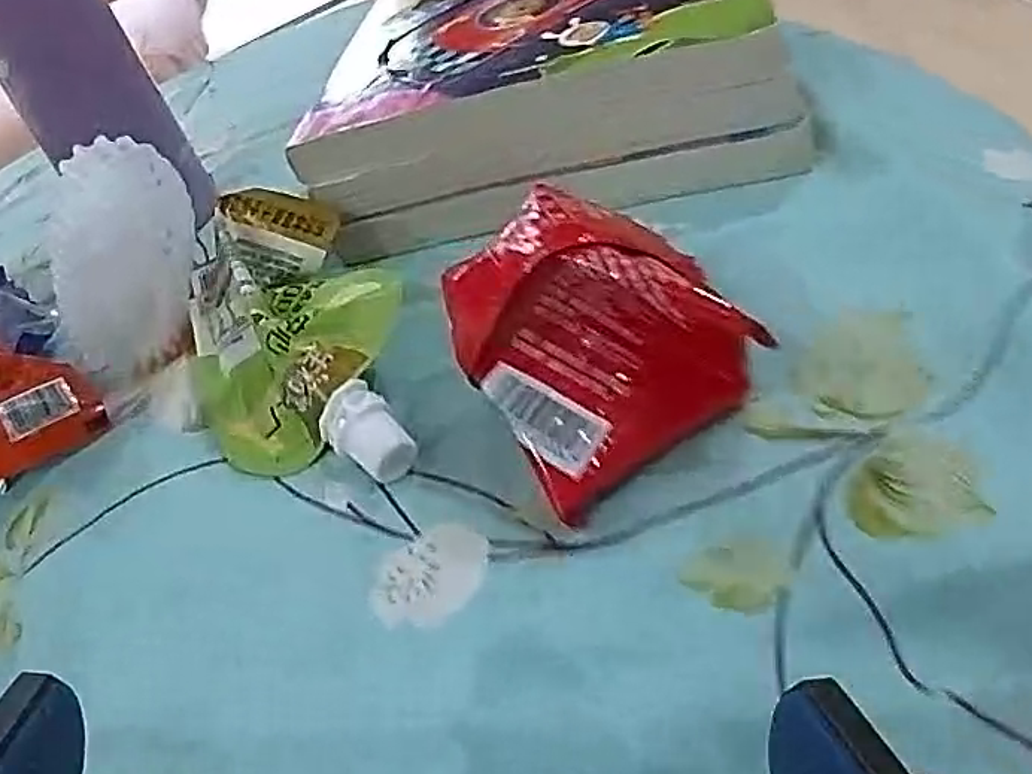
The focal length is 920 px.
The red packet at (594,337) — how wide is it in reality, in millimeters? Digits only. 56
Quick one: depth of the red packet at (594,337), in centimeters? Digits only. 19.9
